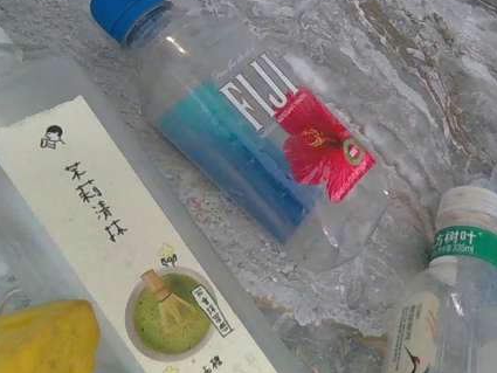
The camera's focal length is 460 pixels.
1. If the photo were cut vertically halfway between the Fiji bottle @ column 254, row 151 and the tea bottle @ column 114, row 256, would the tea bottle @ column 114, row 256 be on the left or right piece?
left
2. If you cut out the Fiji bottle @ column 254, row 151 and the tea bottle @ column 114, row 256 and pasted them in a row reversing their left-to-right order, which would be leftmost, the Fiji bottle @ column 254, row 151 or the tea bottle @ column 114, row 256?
the Fiji bottle
